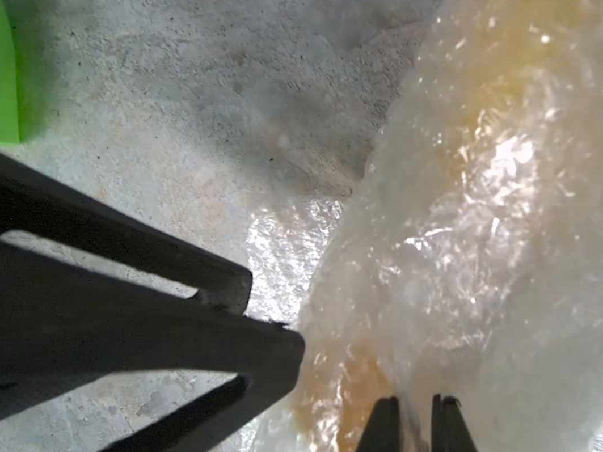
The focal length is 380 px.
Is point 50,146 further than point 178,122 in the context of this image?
Yes

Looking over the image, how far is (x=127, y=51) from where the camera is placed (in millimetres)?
218

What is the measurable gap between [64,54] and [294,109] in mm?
135

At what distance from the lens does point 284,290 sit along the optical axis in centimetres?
18.9

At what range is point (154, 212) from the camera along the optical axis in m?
0.219

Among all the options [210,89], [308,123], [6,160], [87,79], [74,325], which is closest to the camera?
[74,325]

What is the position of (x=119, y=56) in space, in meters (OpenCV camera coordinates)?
(-0.087, -0.080, 0.220)

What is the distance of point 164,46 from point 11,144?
0.347 feet

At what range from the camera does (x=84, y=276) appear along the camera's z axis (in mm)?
72

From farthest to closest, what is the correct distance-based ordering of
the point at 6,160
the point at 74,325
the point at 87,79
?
1. the point at 87,79
2. the point at 6,160
3. the point at 74,325

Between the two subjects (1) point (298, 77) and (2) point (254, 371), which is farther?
(1) point (298, 77)

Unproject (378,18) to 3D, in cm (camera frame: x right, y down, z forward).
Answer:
(3.3, -8.4, 15.8)

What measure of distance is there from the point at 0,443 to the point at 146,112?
211 mm

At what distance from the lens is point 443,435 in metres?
0.076

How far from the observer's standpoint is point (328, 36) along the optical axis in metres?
0.169

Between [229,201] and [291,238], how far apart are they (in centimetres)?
3.6

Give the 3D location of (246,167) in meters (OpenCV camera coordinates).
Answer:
(-0.023, -0.026, 0.192)

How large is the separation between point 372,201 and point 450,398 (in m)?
0.095

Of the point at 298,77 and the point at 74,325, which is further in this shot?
the point at 298,77

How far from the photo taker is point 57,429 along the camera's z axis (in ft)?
0.888

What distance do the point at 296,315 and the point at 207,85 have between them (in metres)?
0.110

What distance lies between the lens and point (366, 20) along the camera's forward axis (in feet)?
0.526

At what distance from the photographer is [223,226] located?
0.201 metres
